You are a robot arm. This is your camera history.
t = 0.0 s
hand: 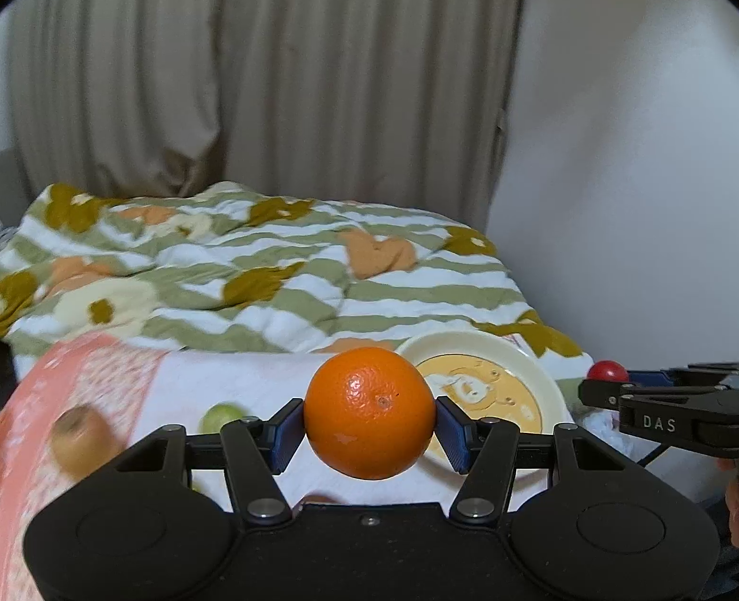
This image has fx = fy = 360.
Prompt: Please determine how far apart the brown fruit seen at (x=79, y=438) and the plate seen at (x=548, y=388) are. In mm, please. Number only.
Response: 467

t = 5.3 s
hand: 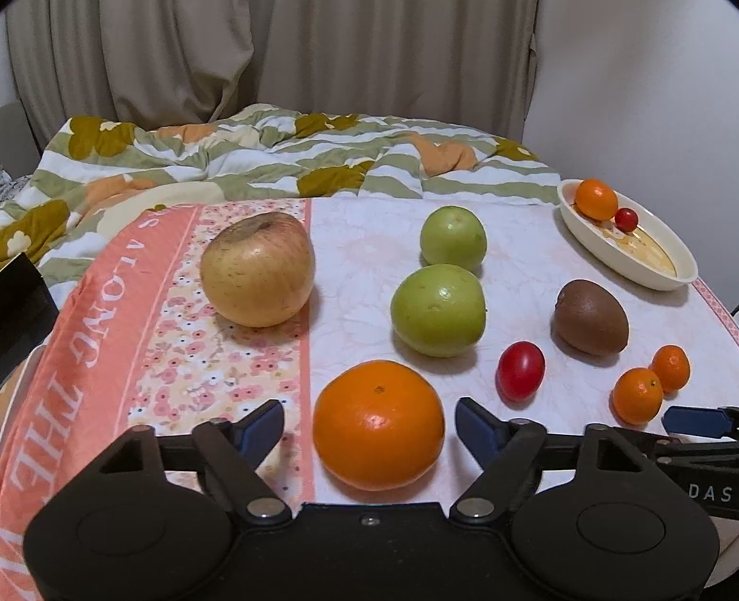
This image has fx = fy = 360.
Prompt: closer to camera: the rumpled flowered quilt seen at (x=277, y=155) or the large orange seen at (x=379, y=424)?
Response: large orange

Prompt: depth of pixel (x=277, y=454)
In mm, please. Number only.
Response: 159

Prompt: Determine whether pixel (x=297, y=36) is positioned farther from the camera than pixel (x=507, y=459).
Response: yes

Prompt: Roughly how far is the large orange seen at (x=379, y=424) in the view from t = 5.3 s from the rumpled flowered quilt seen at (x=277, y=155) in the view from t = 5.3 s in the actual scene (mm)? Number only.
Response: 881

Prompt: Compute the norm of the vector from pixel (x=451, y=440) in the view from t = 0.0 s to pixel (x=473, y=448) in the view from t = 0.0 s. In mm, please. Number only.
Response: 17

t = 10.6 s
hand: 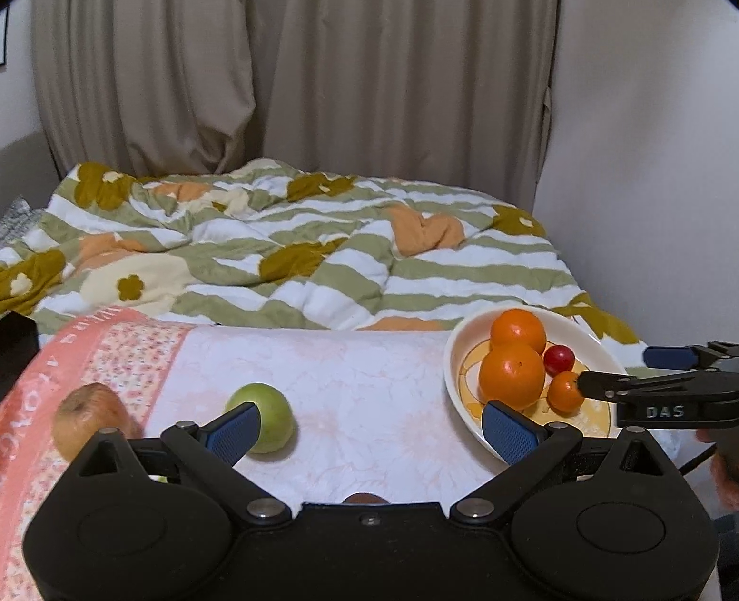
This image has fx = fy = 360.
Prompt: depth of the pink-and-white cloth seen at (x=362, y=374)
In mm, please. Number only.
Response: 315

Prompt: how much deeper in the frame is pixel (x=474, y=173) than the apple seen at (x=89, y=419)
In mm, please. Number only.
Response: 1204

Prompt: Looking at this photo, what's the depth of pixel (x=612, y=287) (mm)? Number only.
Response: 833

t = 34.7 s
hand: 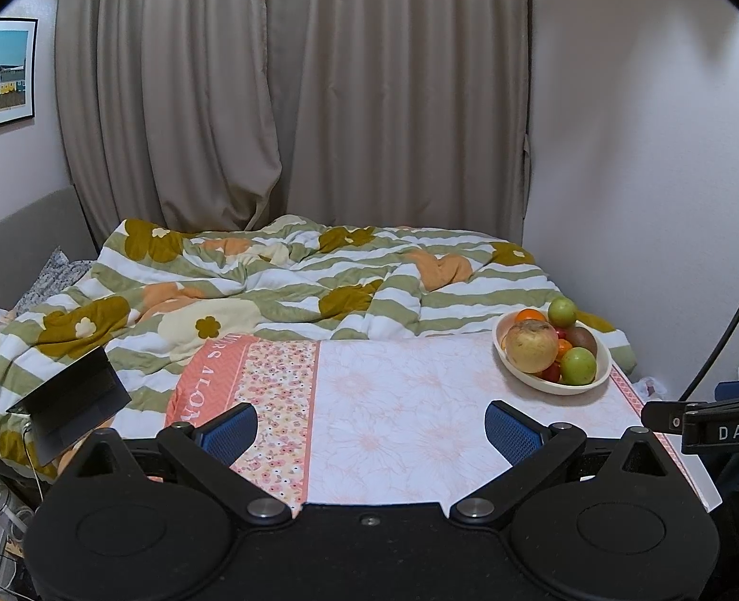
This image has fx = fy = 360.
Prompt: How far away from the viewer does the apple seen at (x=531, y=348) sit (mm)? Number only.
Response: 400

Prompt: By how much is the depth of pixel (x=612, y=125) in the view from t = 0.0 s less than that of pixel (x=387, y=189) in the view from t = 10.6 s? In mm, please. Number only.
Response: 465

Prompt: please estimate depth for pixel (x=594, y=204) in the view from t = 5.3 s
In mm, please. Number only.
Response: 347

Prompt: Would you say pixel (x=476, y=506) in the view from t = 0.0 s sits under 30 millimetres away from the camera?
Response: no

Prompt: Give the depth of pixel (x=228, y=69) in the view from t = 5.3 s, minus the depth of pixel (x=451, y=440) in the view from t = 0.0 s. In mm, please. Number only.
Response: 842

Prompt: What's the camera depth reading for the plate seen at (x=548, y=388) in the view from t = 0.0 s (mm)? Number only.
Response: 359

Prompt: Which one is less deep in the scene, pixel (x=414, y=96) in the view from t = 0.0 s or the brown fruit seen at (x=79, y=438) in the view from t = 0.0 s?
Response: brown fruit seen at (x=79, y=438) in the view from t = 0.0 s

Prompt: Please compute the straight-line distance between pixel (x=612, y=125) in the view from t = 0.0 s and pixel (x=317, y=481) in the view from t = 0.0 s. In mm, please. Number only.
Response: 1004

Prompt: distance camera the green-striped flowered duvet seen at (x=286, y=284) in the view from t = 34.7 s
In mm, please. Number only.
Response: 1032

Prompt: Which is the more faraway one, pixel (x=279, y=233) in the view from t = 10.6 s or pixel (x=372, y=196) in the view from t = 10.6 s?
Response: pixel (x=372, y=196) in the view from t = 10.6 s

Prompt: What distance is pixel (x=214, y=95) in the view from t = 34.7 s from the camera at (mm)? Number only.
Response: 1143

